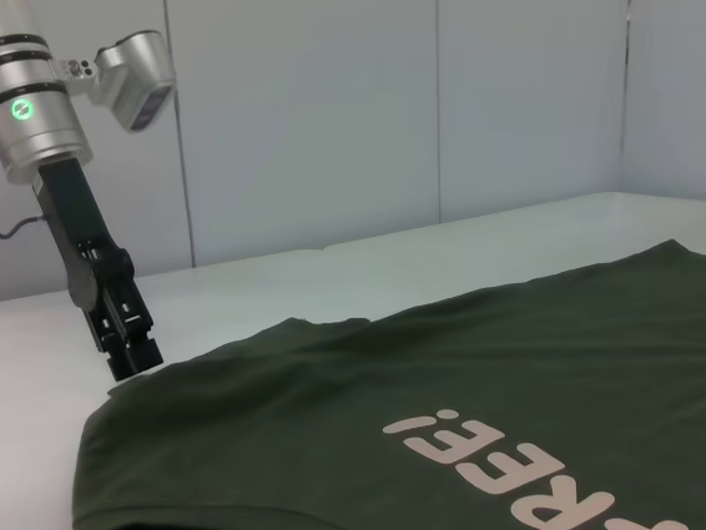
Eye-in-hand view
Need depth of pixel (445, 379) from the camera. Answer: Roughly 520 millimeters.
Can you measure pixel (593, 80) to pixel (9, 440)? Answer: About 1069 millimeters.
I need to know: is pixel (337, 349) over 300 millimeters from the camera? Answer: Yes
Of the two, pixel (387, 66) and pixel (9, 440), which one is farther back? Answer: Pixel (387, 66), by depth.
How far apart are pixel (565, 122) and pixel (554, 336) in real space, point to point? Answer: Estimated: 728 millimeters.
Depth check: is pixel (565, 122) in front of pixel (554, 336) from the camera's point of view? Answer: No
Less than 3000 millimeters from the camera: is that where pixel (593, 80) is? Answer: Yes
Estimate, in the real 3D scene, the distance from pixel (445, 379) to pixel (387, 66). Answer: Roughly 628 millimeters.
